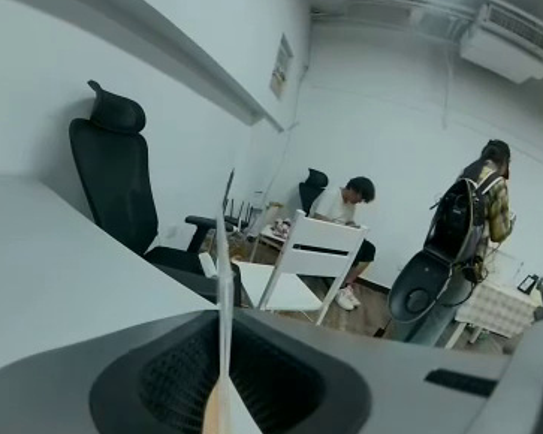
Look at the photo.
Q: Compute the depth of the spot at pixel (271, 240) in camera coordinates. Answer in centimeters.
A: 189.6 cm.
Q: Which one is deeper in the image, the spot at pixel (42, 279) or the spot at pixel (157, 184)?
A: The spot at pixel (157, 184).
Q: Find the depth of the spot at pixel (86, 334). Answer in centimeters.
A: 17.6 cm.
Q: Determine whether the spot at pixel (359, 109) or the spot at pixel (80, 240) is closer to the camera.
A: The spot at pixel (80, 240).
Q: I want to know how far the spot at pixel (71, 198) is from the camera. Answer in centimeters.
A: 66.7 cm.
